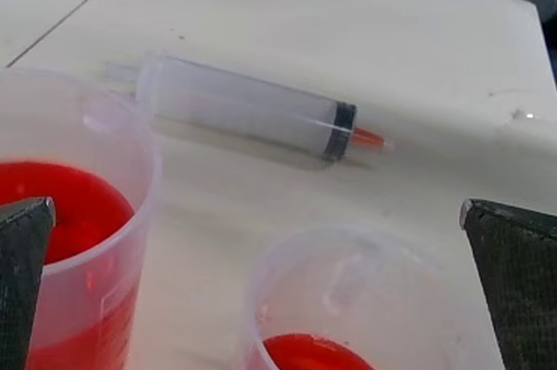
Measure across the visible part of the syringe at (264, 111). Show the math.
Actual span ≈ 18.7 cm
Opposite edges: (108, 72), (390, 144)
Apparent span = √((390 − 108)² + (144 − 72)²) = 291 px
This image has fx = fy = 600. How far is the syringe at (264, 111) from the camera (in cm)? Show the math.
Depth = focal length × actual span ÷ apparent span = 600 × 18.7 ÷ 291 = 38.6 cm
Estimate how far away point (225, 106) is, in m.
0.35
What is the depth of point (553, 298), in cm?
7.6
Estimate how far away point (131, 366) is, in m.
0.23
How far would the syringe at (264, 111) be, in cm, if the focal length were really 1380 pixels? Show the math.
Depth = focal length × actual span ÷ apparent span = 1380 × 18.7 ÷ 291 = 88.7 cm
